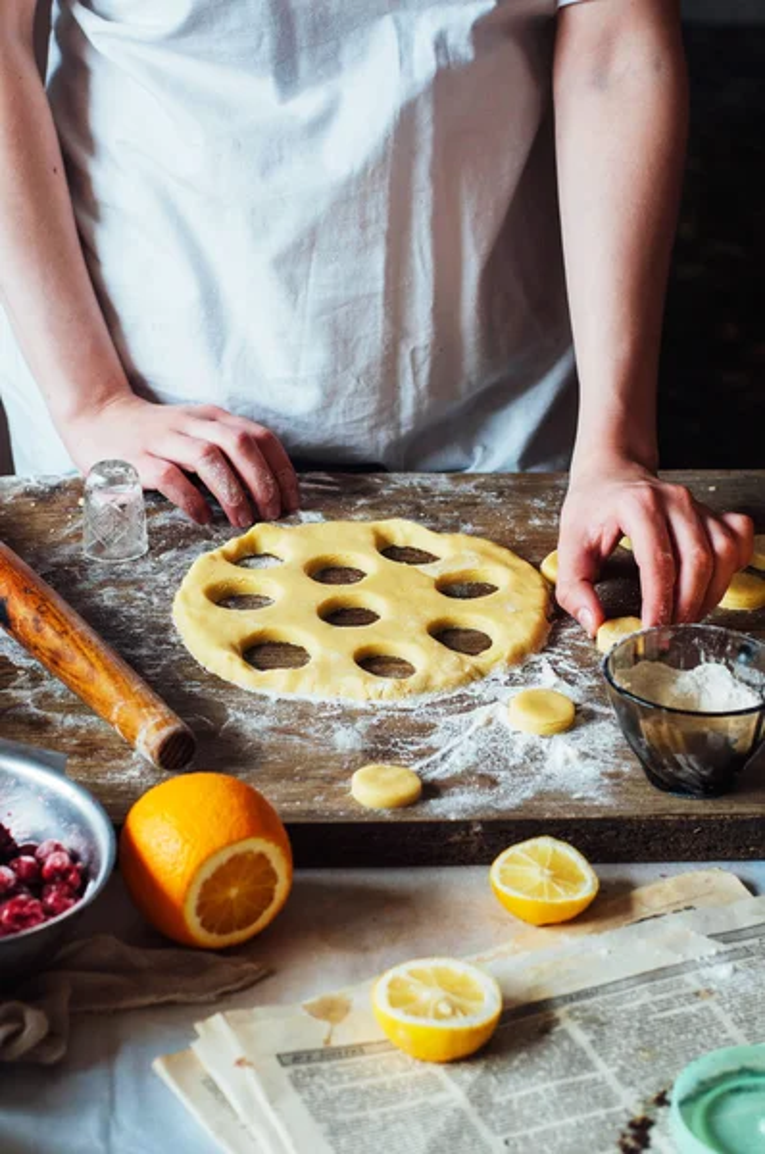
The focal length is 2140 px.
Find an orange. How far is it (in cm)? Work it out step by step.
Position in the image: (206, 860)
Endpoints: (150, 789), (260, 929)
Apparent size = sqrt((260 - 150)**2 + (929 - 789)**2) = 178 px
Actual size ~ 8.8 cm
Distance from the camera = focal length * actual size / apparent size = 2140 * 8.8 / 178 = 105.8 cm
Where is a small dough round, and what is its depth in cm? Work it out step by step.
Position in the image: (385, 787)
Endpoints: (350, 785), (421, 787)
Apparent size = sqrt((421 - 350)**2 + (787 - 785)**2) = 71 px
Actual size ~ 3.8 cm
Distance from the camera = focal length * actual size / apparent size = 2140 * 3.8 / 71 = 114.5 cm
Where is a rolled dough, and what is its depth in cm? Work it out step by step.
Position in the image: (377, 593)
Endpoints: (173, 608), (546, 608)
Apparent size = 546 - 173 = 373 px
Actual size ~ 23.6 cm
Distance from the camera = focal length * actual size / apparent size = 2140 * 23.6 / 373 = 135.4 cm
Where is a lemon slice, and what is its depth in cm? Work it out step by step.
Position in the image: (437, 1008)
Endpoints: (371, 1003), (500, 1012)
Apparent size = sqrt((500 - 371)**2 + (1012 - 1003)**2) = 129 px
Actual size ~ 6.0 cm
Distance from the camera = focal length * actual size / apparent size = 2140 * 6.0 / 129 = 99.5 cm
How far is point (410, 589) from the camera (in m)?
1.38
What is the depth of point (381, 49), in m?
1.44
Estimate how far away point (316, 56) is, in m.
1.44
